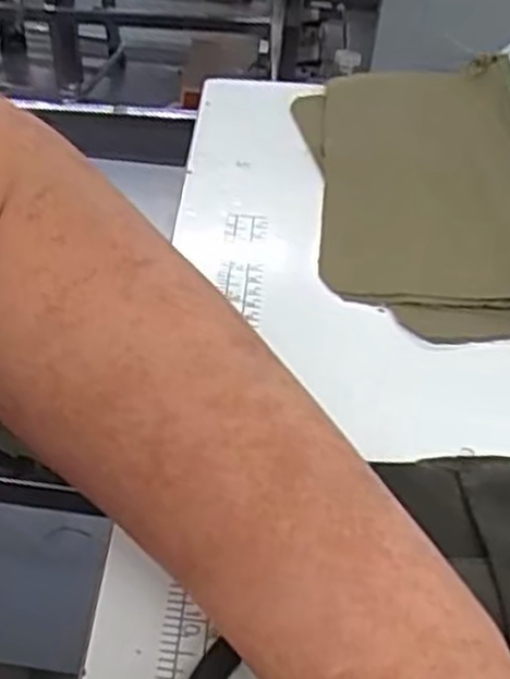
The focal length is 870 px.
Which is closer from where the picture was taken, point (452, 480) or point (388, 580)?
point (388, 580)

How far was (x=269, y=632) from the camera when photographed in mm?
230

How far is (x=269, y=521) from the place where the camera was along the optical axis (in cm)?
23.6

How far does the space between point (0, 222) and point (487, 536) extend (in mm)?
200

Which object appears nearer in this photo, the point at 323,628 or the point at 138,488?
the point at 323,628

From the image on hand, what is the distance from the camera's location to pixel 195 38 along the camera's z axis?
2.21 m

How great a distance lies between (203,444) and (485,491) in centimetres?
13.9

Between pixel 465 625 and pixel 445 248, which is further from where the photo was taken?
pixel 445 248

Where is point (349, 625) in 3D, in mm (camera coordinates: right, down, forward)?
(24, 74, 223)

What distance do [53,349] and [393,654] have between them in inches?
5.12

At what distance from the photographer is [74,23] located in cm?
208.9

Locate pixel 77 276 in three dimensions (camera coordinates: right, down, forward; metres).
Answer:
(-0.054, -0.019, 0.264)

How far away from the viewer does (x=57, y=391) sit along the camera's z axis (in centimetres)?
26.2

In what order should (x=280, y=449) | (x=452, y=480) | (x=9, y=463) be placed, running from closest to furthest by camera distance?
(x=280, y=449), (x=452, y=480), (x=9, y=463)

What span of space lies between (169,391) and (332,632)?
8.1cm

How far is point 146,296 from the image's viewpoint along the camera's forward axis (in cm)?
26.2

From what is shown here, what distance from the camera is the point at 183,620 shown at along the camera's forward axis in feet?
0.95

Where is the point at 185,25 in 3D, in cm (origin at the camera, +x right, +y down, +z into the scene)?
(-17.3, -77.1, 216.6)

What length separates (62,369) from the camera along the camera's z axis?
0.26m

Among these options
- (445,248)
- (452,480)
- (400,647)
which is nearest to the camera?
(400,647)

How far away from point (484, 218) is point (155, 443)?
1.005 ft

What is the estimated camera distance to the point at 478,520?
0.32 metres

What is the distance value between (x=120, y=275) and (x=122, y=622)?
0.12 meters
